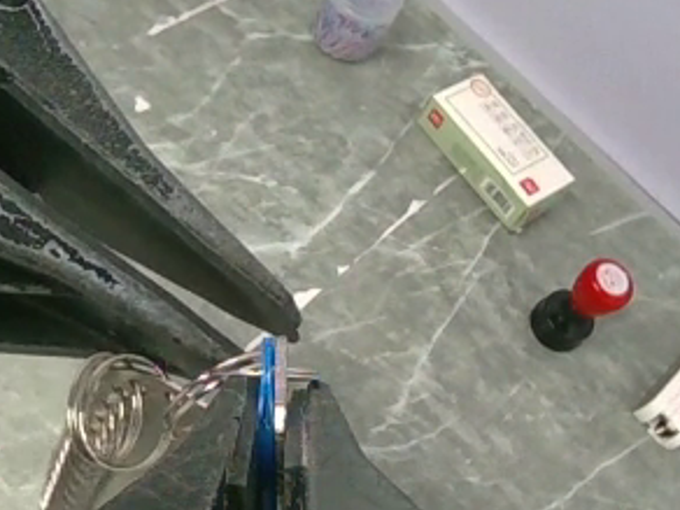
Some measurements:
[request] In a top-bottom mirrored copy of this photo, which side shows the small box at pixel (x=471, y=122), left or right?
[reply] Right.
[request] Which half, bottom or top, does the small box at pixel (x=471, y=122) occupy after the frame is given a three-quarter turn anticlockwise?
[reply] Bottom.
